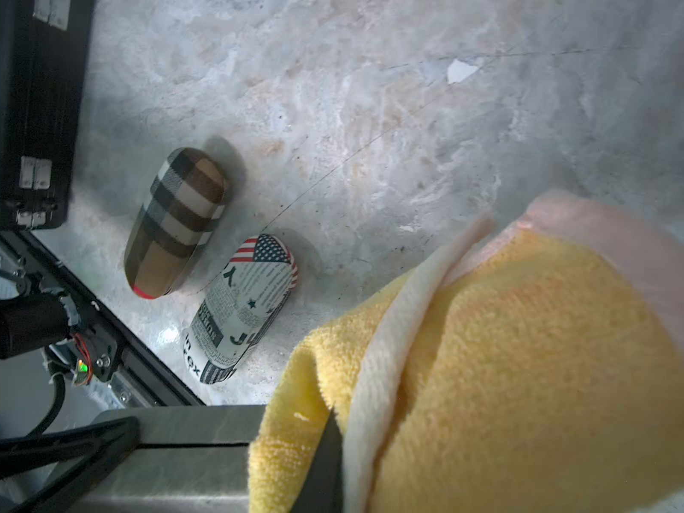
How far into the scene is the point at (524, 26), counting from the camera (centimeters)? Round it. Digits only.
19
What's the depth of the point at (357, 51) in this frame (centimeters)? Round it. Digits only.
23
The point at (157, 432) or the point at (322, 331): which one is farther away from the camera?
point at (157, 432)
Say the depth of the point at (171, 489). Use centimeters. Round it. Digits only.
13
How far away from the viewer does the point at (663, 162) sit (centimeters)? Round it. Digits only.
17
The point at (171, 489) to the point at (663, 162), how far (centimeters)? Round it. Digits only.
32
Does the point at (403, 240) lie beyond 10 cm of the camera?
yes
